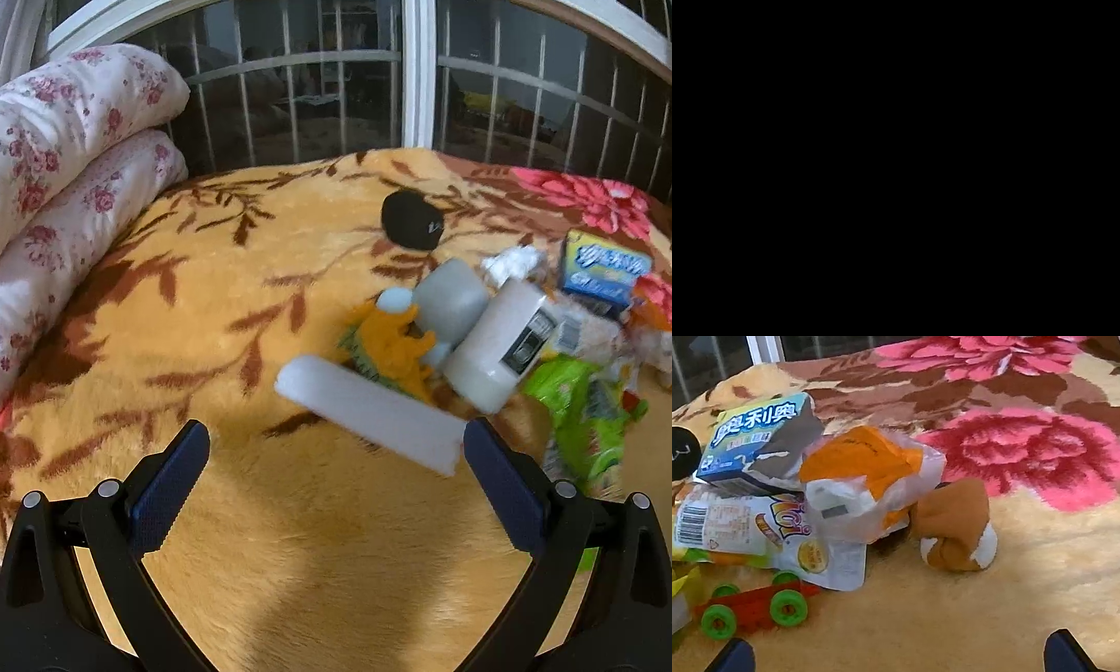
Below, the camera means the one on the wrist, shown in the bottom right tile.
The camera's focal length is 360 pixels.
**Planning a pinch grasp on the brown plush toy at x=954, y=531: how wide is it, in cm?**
3.9

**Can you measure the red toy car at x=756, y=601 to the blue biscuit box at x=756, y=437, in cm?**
9.6

